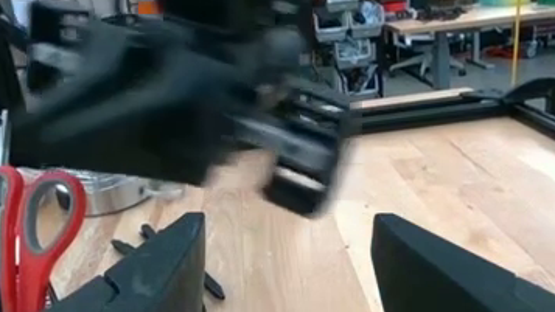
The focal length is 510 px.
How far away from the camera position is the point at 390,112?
77.5cm

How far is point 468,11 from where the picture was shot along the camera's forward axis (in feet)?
8.146

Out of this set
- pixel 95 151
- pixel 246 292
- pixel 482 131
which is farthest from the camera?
pixel 482 131

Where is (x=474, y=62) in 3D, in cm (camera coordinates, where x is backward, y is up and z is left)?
(-377.0, 68.2, -143.0)

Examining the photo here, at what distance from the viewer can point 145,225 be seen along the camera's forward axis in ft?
1.733

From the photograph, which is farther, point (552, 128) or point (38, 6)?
point (552, 128)

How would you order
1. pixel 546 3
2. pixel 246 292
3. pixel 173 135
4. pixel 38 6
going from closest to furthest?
1. pixel 173 135
2. pixel 38 6
3. pixel 246 292
4. pixel 546 3

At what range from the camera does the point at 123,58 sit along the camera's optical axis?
21.1 cm

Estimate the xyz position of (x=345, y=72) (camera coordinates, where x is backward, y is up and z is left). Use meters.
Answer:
(-2.301, 0.380, -0.303)

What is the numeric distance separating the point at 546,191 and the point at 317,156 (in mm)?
396

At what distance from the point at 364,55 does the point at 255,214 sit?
1.855m

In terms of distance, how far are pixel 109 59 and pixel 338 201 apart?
0.377 meters

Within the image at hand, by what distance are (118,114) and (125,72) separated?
3.1 centimetres

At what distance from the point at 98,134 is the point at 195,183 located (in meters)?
0.054

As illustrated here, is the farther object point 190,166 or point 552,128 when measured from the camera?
point 552,128

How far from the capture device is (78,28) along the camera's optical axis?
0.826ft

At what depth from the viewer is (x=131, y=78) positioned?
213mm

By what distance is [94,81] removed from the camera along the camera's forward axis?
200 mm

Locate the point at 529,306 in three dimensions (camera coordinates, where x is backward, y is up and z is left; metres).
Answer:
(-0.068, -0.020, -0.032)

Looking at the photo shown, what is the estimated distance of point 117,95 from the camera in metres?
0.203

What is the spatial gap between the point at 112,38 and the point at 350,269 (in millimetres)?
290

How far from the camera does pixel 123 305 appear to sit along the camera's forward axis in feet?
0.210

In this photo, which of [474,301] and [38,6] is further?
[38,6]
